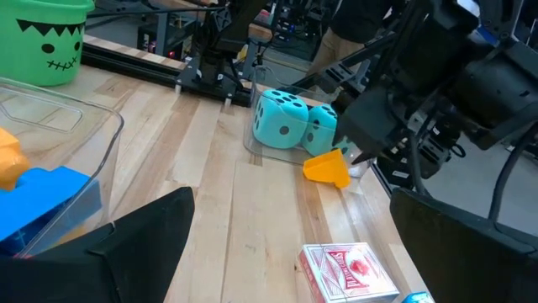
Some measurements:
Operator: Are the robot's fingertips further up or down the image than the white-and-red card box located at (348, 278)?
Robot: Up.
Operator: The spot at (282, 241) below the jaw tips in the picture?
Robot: Yes.
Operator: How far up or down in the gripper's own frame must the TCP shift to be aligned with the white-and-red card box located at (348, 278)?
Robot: Down: 160 mm.
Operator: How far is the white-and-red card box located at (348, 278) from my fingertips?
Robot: About 213 mm.
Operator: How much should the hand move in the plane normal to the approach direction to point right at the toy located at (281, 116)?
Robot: Right: 6 mm and down: 40 mm.
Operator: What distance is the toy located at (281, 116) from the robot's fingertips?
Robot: About 353 mm.
